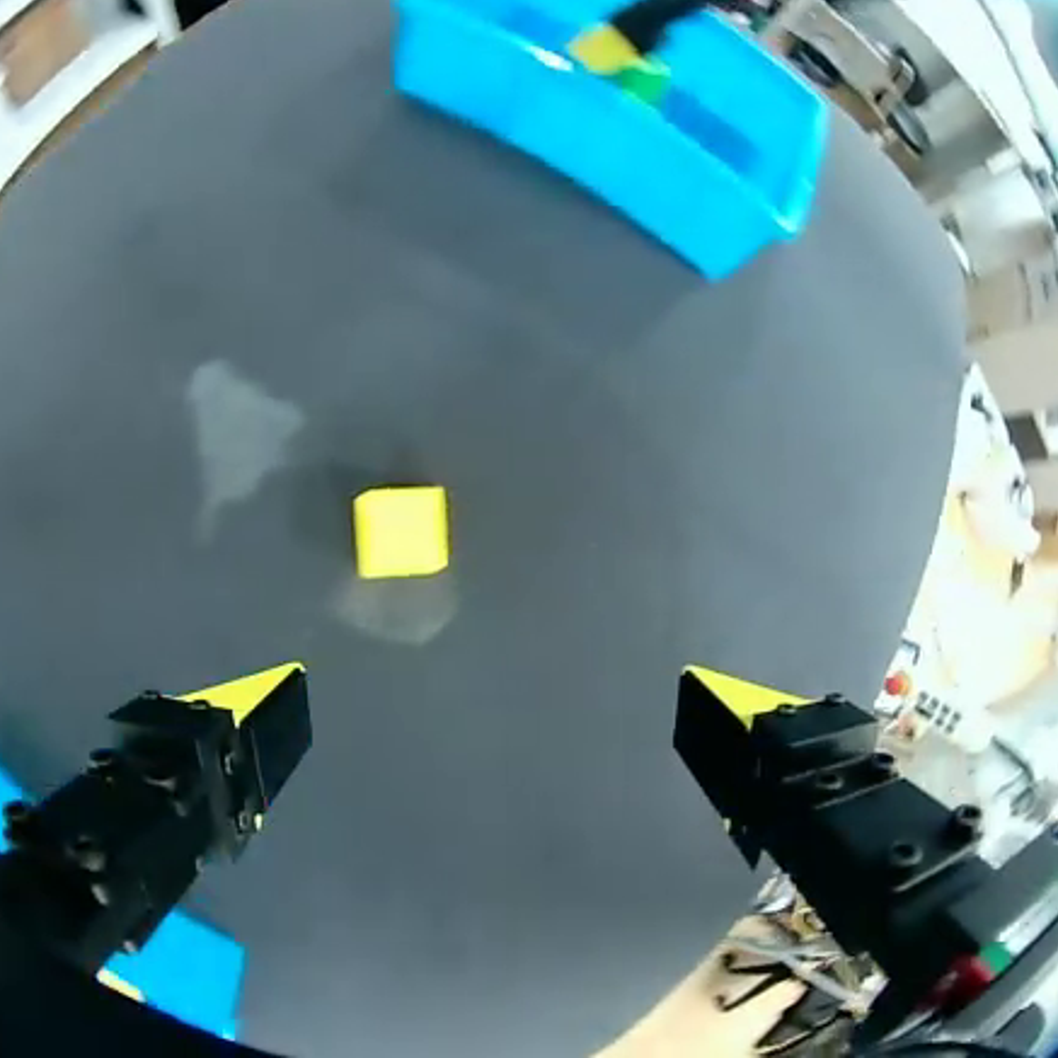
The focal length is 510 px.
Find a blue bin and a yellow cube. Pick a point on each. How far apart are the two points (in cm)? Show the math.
Blue bin: pixel (713, 168), depth ≈ 18.2 cm
Yellow cube: pixel (400, 524), depth ≈ 18.3 cm
Offset in the image plane ≈ 20.6 cm
Depth offset = 18.3 - 18.2 = 0.1 cm
Distance = √(offset in the image plane² + depth offset²) = √(20.6² + 0.1²) = 20.6 cm
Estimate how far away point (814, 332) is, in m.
0.28
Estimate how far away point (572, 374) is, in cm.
23.5
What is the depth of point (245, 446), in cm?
20.1
